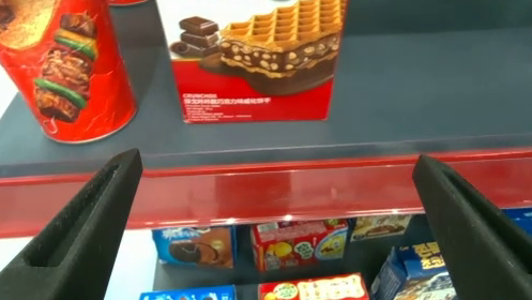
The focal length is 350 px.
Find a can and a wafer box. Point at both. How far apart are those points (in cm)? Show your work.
Can: pixel (43, 26), depth ≈ 16.2 cm
Wafer box: pixel (255, 35), depth ≈ 17.6 cm
Difference across the image ≈ 9.9 cm
Depth difference = 17.6 − 16.2 = 1.4 cm
Distance = √(difference across the image² + depth difference²) = √(9.9² + 1.4²) = 10.0 cm
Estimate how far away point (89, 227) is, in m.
0.090
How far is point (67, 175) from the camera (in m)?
0.203
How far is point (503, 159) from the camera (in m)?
0.203
